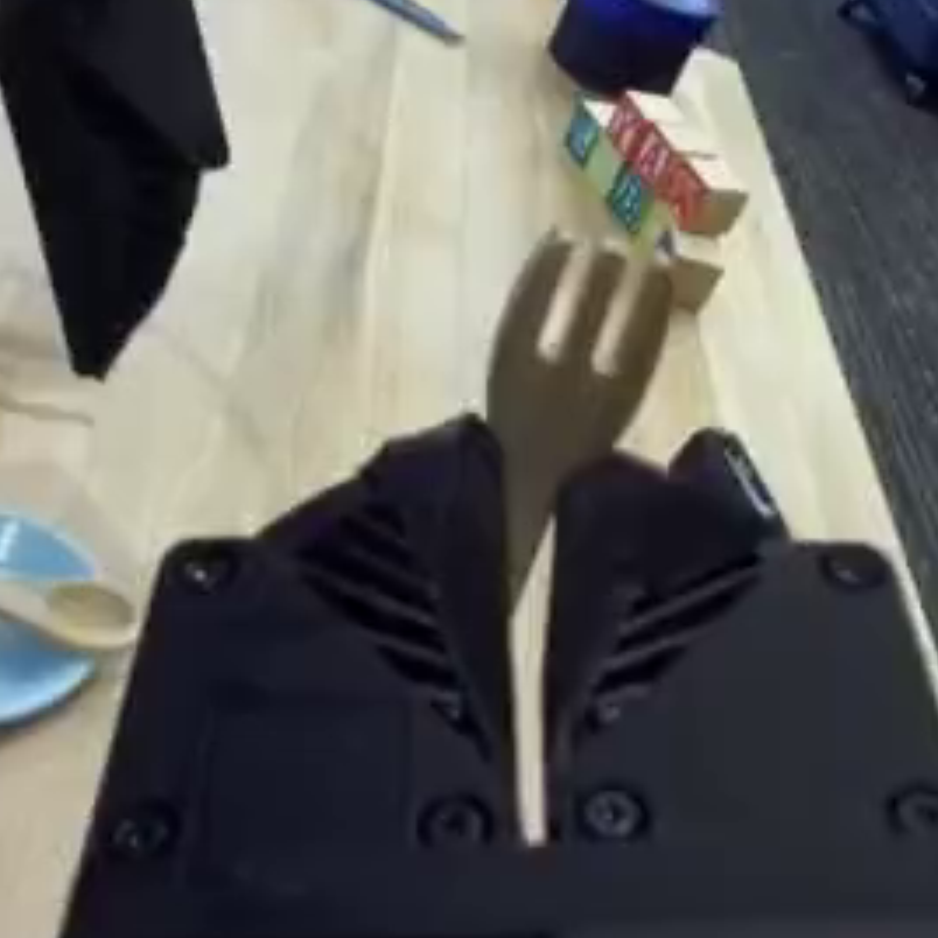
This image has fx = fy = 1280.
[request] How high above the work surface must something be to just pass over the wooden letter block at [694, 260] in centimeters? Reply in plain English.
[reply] The top of the wooden letter block at [694, 260] is 3.3 centimeters above the work surface.
